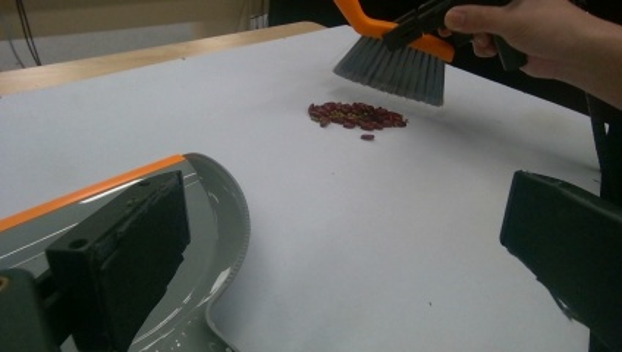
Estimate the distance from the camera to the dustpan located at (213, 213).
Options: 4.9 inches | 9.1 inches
9.1 inches
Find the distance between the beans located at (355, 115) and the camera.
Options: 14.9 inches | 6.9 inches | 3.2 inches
14.9 inches
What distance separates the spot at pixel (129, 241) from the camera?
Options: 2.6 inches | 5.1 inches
2.6 inches
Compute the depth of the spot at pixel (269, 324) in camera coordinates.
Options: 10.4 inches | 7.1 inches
7.1 inches
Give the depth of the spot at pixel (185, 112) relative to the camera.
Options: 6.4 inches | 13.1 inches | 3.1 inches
13.1 inches
